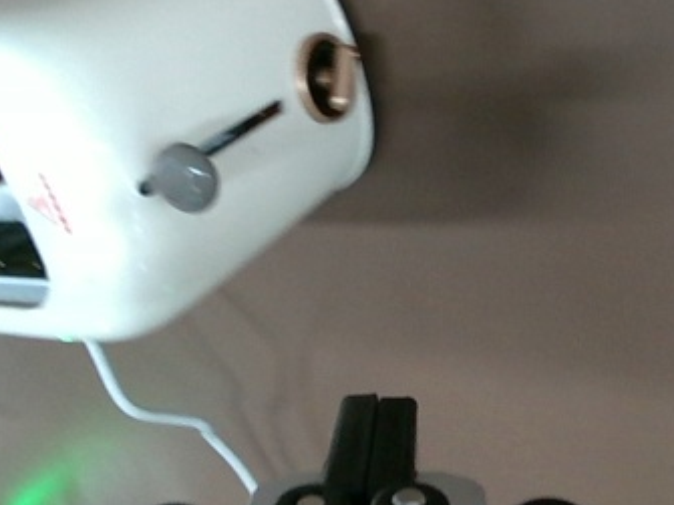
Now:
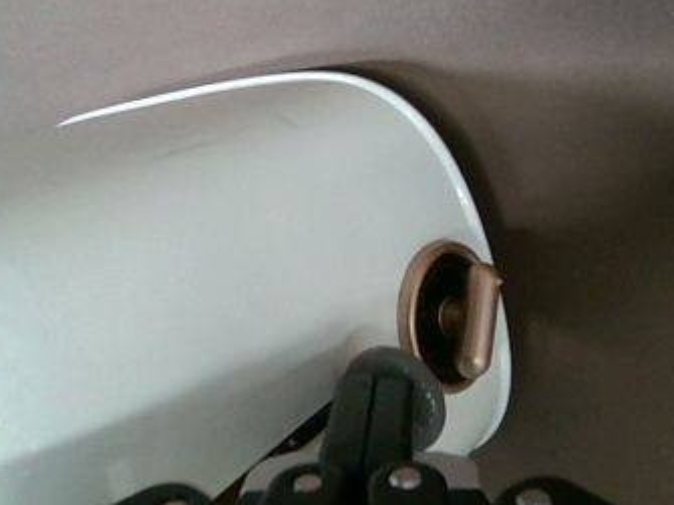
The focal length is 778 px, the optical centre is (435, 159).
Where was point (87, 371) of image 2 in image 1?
[129, 78]
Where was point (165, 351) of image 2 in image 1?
[168, 73]
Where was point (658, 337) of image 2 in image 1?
[459, 94]
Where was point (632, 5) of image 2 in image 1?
out of view
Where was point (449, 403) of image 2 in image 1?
[329, 131]
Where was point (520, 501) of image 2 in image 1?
on the gripper
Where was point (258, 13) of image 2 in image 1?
out of view
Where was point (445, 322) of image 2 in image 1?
[325, 82]
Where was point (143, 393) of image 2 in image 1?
[159, 92]
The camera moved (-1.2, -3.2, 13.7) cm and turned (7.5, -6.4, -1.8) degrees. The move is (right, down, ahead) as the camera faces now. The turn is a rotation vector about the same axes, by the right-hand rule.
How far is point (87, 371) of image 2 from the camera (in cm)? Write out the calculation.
Same point in image 1: (129, 78)
Lens distortion: small
Corrected for the turn = (129, 78) rotated by (-7.5, 6.4, 1.8) degrees = (228, 173)
Shift in y = 173 − 371 = -198 px
Pixels from centre = 173 − 159 = 14 px
Depth = (focal length × move down − pixels from centre × move ahead) ÷ shift = (778 × (-3.2) − 14 × 13.7) ÷ (-198) = (-2489.6 − 191.8) ÷ (-198) = -2681.4 ÷ (-198) = 13.5 cm
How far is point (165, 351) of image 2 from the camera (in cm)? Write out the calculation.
Same point in image 1: (168, 73)
Lens distortion: small
Corrected for the turn = (168, 73) rotated by (-7.5, 6.4, 1.8) degrees = (264, 170)
Shift in y = 170 − 351 = -181 px
Pixels from centre = 170 − 159 = 11 px
Depth = (focal length × move down − pixels from centre × move ahead) ÷ shift = (778 × (-3.2) − 11 × 13.7) ÷ (-181) = (-2489.6 − 150.7) ÷ (-181) = -2640.3 ÷ (-181) = 14.6 cm
